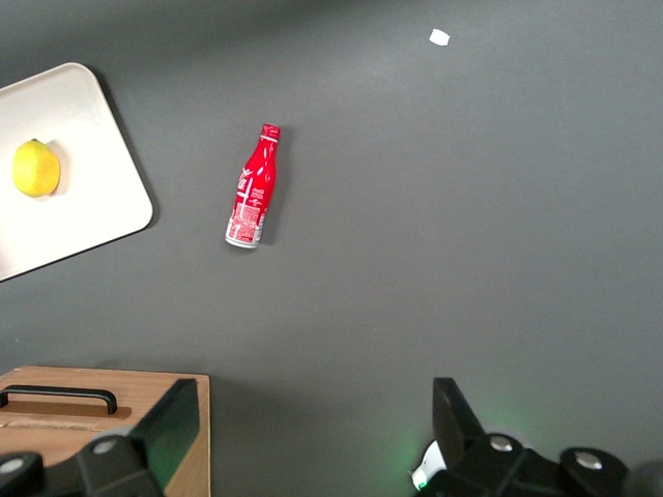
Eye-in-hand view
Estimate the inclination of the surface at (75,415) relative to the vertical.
3 degrees

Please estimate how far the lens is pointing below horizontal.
81 degrees

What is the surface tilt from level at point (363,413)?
0 degrees

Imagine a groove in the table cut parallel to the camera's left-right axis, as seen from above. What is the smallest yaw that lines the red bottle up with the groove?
73 degrees

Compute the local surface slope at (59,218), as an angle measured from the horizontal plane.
1 degree

